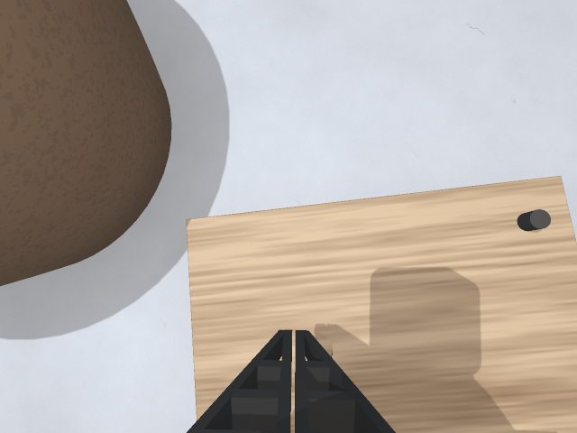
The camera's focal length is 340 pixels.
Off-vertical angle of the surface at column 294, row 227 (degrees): 90
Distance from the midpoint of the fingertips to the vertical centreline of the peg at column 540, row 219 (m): 0.116
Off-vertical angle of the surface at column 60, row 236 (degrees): 10
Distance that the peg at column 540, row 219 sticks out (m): 0.010
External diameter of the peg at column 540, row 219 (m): 0.009
